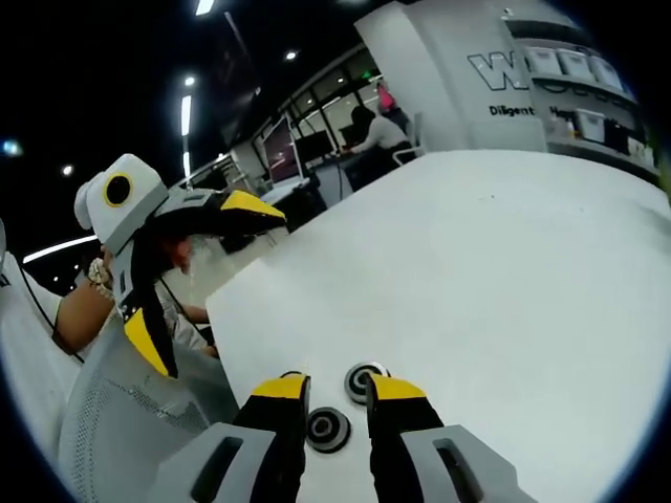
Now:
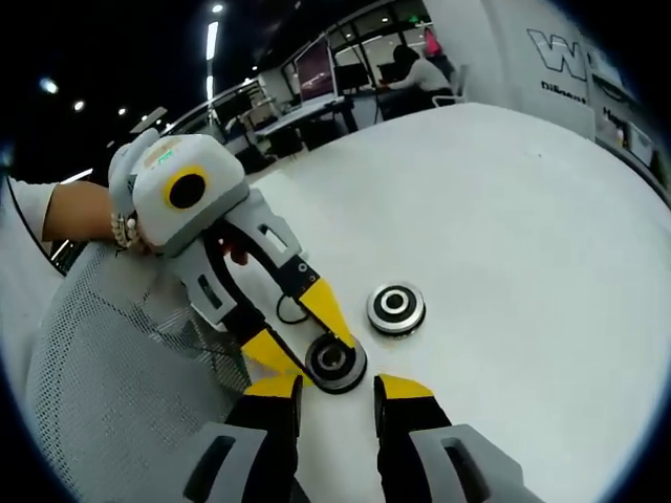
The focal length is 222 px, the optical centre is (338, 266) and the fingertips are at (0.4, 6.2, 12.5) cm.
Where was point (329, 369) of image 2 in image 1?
[321, 435]
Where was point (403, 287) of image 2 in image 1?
[372, 367]
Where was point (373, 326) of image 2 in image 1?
[352, 399]
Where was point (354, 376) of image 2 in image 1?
[339, 437]
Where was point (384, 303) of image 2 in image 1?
[357, 380]
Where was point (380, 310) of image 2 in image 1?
[355, 386]
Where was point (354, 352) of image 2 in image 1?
[338, 420]
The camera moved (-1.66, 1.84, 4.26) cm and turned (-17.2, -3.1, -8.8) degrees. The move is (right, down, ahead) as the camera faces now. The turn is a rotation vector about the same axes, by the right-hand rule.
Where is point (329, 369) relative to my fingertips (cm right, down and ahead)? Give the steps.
Same point in image 1: (321, 435)
Lens distortion: too large to triangulate
Depth ≈ 13.2 cm
Right of the camera ≈ -0.6 cm
Down from the camera ≈ 6.6 cm
From the fingertips = (right, down, depth) − fingertips = (-0.6, 6.6, 13.2) − (0.4, 6.2, 12.5) = (-1.0, 0.4, 0.7) cm
Would the fingertips close on that exact spot? maybe
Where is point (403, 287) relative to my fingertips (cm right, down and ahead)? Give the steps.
Same point in image 1: (372, 367)
Lens distortion: small
Without the rotation = (372, 367) rotated by (17.2, 3.1, 8.8) degrees = (371, 299)
Shift in x = 371 − 403 = -32 px
Pixels from centre = 371 − 338 = 33 px
Depth = (focal length × move right − pixels from centre × move ahead) ÷ shift = (222 × (-1.66) − 33 × 4.26) ÷ (-32) = (-368.52 − 140.58) ÷ (-32) = -509.1 ÷ (-32) = 15.9 cm
Right of the camera = (x − centre x) × depth ÷ focal length = (403 − 338) × 15.9 ÷ 222 = 4.7 cm
Down from the camera = (y − centre y) × depth ÷ focal length = (287 − 266) × 15.9 ÷ 222 = 1.5 cm
From the fingertips = (right, down, depth) − fingertips = (4.7, 1.5, 15.9) − (0.4, 6.2, 12.5) = (4.3, -4.7, 3.4) cm
Would the fingertips close on that exact spot? no
